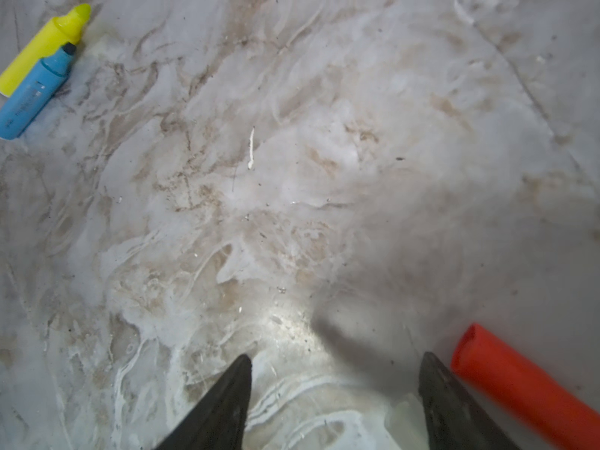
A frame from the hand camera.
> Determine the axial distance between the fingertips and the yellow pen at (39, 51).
14.9 cm forward.
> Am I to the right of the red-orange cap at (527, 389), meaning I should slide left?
No
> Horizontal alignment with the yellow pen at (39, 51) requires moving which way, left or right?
Left, I think.
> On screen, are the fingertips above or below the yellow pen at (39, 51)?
In the shot, the fingertips are below the yellow pen at (39, 51).
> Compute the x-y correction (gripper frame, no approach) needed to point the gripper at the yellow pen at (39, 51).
You'd move 21.4 cm left and 11.0 cm up.
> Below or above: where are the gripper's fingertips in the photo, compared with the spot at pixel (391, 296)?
The gripper's fingertips appear below the spot at pixel (391, 296) in the photo.
